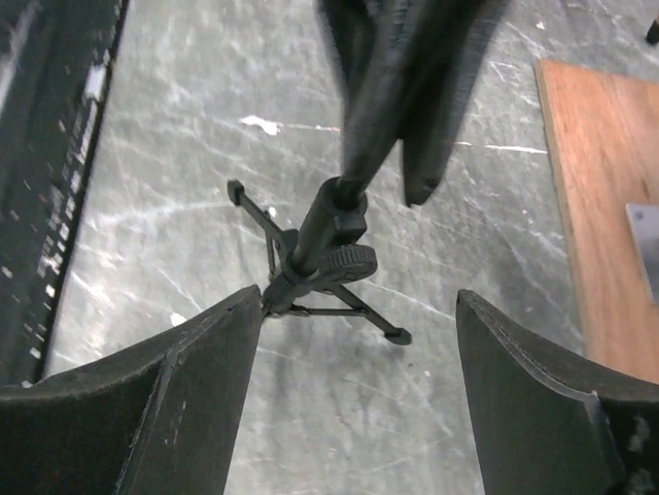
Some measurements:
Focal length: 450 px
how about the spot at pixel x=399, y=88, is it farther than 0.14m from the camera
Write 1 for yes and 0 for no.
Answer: 0
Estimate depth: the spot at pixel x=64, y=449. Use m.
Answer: The spot at pixel x=64, y=449 sits about 0.060m away.
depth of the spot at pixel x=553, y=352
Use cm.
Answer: Roughly 8.8cm from the viewpoint.
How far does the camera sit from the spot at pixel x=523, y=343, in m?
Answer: It's roughly 0.092m from the lens.
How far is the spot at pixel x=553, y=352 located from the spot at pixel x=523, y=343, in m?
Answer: It's about 0.006m.
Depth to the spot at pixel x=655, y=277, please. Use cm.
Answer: Estimated at 37.4cm.
